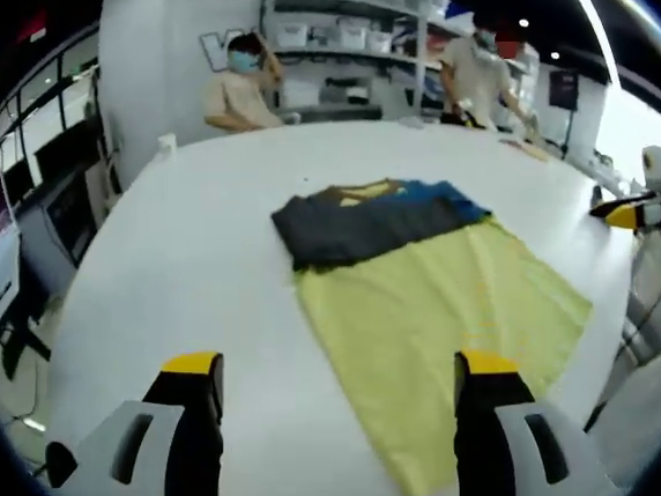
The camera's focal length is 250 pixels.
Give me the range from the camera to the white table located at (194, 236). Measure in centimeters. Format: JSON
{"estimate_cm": 34.5}
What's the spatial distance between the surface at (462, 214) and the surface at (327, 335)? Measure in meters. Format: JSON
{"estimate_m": 0.311}
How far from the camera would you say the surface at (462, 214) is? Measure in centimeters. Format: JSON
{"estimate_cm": 37.6}
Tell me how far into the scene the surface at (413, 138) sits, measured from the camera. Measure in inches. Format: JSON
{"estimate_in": 32.9}
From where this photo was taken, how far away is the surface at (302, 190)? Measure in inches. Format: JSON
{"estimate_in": 18.0}
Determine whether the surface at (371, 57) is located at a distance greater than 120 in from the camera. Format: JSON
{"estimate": false}
